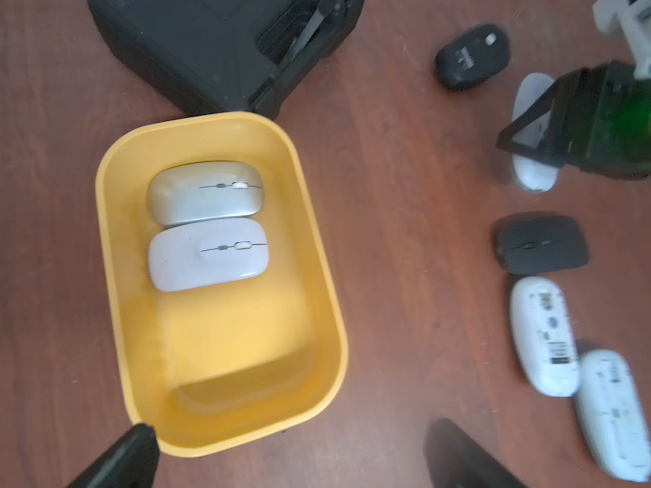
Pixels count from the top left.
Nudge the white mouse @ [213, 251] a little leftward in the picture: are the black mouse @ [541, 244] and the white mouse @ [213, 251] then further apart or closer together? Further apart.
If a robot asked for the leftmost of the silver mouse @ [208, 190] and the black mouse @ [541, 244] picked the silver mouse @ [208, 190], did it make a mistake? No.
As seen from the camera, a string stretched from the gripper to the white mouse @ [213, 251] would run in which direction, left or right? Left.
